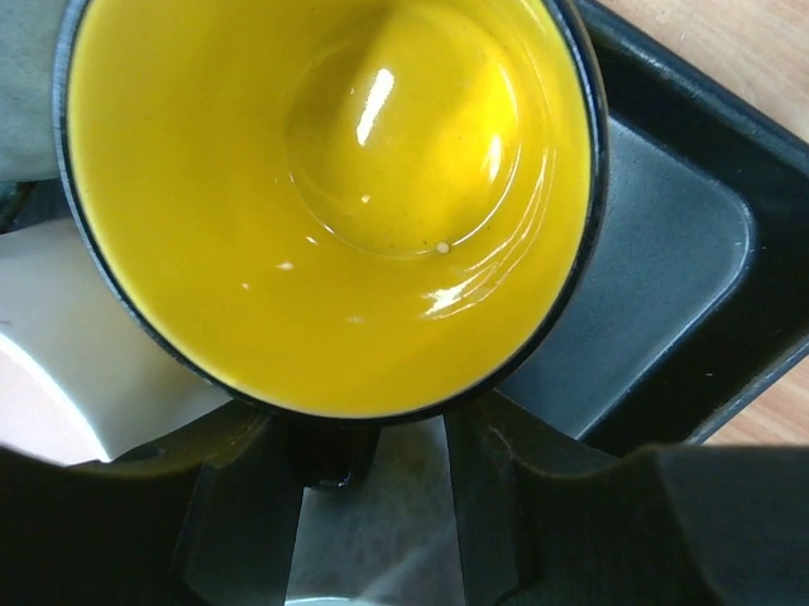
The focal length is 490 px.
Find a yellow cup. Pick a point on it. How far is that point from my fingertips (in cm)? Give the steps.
Where the fingertips would meet: at (379, 364), depth ≈ 14.9 cm
Yellow cup: at (338, 198), depth ≈ 12.7 cm
Forward = object depth - fingertip depth = 12.7 - 14.9 = -2.2 cm
Right of the fingertips ≈ -1.0 cm
Down from the fingertips ≈ -4.6 cm
Distance = sqrt(forward^2 + right^2 + down^2) = sqrt((-2.2)^2 + (-1.0)^2 + (-4.6)^2) = 5.2 cm
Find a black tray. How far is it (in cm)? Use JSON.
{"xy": [687, 318], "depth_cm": 15.9}
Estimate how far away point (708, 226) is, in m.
0.147
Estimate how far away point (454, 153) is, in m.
0.119
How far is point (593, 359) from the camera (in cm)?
17.0
